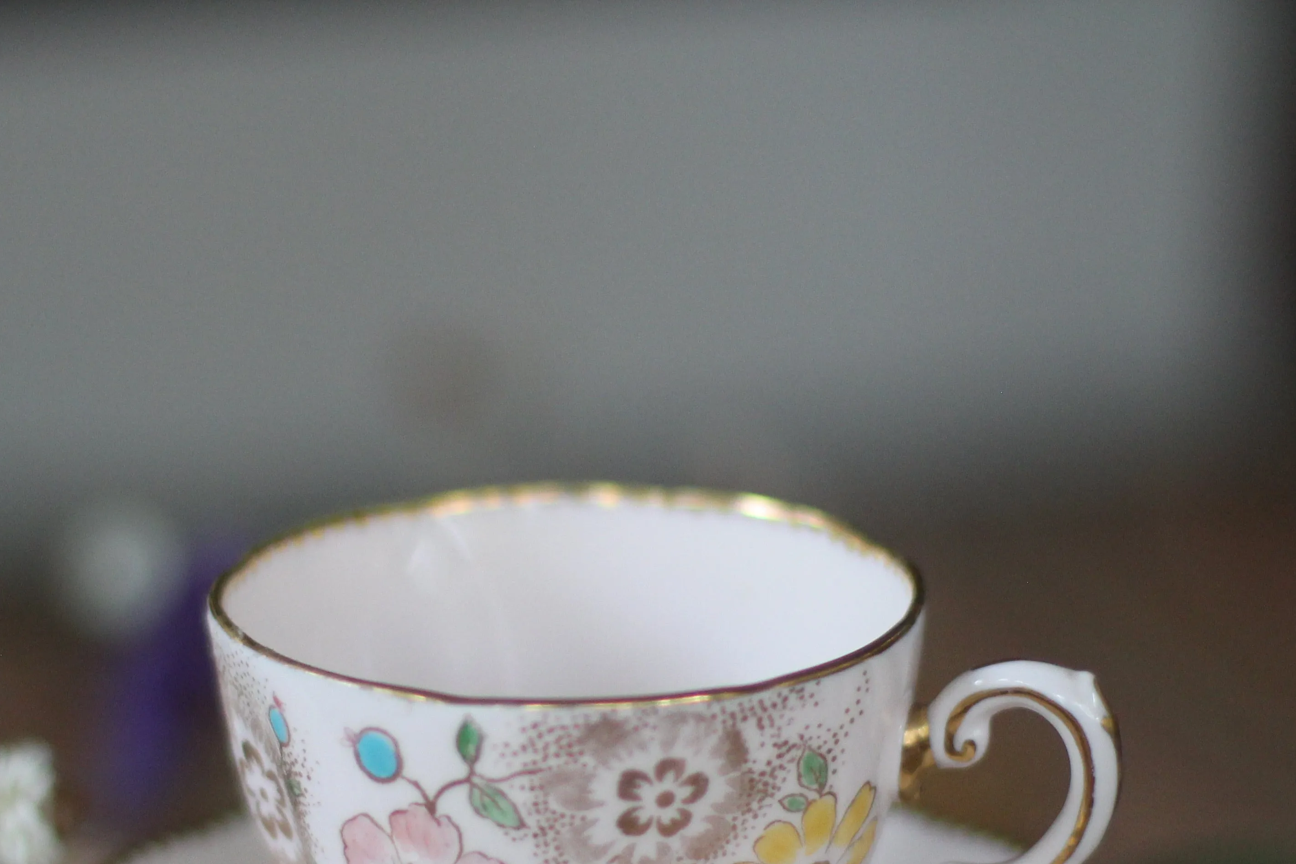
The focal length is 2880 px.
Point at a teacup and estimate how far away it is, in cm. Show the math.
Location: (603, 797)
Endpoints: (247, 805), (1115, 776)
Span in pixels = sqrt((1115 - 247)^2 + (805 - 776)^2) = 868 px
Real span: about 10.2 cm
Depth = focal length * real span / span in pixels = 2880 * 10.2 / 868 = 33.8 cm
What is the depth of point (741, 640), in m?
0.383
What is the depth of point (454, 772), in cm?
31.6
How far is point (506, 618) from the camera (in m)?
0.389
